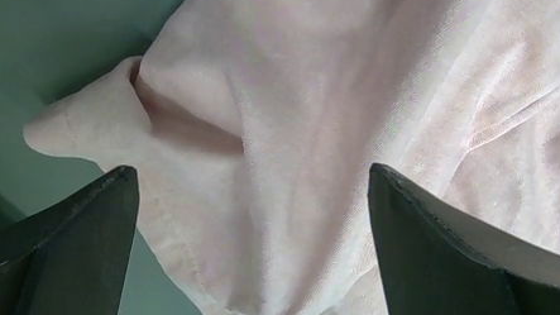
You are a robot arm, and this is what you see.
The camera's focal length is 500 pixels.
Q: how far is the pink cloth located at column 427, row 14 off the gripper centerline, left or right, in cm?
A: right 6.1 cm
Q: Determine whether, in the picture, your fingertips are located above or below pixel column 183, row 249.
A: above
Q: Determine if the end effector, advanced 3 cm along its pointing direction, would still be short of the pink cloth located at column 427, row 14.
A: yep
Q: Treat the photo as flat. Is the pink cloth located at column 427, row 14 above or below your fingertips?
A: above
